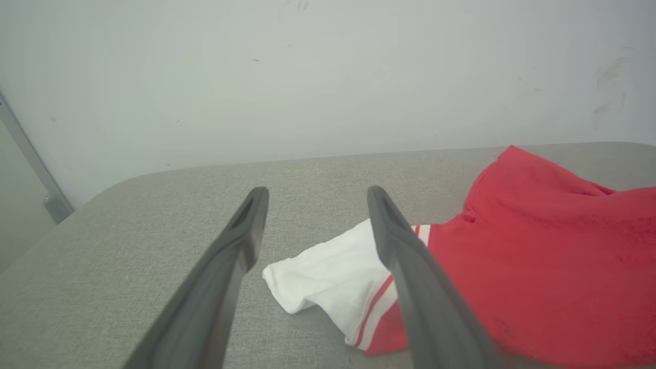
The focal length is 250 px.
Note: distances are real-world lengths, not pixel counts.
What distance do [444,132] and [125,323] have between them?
684mm

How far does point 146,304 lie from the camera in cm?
21.9

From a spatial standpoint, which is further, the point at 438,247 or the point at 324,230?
the point at 324,230

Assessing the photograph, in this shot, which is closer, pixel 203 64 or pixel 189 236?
pixel 189 236

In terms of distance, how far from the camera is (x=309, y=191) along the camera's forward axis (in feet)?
1.173

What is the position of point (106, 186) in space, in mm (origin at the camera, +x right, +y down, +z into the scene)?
(-612, 27, 681)

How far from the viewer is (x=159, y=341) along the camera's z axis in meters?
0.051

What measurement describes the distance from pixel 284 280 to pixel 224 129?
0.488m

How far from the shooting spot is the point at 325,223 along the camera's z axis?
0.294m

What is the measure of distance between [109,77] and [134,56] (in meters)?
0.082

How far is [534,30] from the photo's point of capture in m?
0.524

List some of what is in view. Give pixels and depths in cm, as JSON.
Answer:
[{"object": "sleeve", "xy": [329, 271], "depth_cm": 22.0}]

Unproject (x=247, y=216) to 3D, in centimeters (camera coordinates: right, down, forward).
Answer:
(-2.7, 1.4, 8.7)

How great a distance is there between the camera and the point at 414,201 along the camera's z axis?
0.321 m

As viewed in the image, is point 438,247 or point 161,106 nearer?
point 438,247

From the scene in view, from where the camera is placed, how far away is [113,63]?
1.724 ft

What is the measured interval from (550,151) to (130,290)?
0.656 metres

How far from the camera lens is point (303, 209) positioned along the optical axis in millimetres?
320
